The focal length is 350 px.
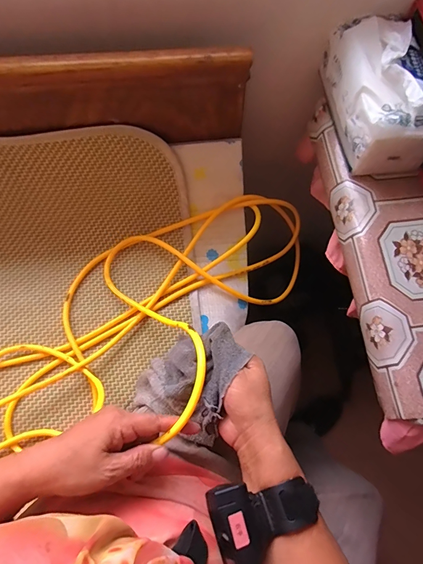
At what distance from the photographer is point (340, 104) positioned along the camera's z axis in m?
0.42

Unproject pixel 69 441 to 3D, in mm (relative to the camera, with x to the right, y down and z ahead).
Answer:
(-119, 135, 290)

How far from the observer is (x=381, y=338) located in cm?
36.5

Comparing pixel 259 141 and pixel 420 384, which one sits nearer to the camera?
pixel 420 384

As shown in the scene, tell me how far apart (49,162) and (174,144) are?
0.571 feet

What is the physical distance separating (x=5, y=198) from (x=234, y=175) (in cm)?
33.7

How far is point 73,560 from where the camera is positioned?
7.99 inches

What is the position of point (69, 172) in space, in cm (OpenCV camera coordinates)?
(-19.9, -15.3, 50.6)

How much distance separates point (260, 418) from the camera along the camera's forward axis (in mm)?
317

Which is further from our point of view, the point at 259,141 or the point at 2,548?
the point at 259,141

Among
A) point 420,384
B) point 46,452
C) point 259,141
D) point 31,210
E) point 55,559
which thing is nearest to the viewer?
point 55,559

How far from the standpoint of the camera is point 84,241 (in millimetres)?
560

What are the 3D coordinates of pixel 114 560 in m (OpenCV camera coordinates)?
(-0.060, 0.173, 0.208)

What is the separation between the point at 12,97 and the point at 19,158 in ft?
0.28

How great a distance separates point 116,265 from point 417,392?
44.2 centimetres

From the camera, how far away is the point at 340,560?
0.27m

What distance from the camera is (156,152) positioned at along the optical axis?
1.618ft

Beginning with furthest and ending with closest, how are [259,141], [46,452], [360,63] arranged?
[259,141]
[360,63]
[46,452]

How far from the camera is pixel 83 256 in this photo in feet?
1.83

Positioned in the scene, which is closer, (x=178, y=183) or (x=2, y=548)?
(x=2, y=548)

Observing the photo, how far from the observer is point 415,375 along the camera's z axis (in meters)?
0.34

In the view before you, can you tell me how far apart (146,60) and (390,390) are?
441 millimetres

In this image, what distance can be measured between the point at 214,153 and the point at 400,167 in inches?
9.52
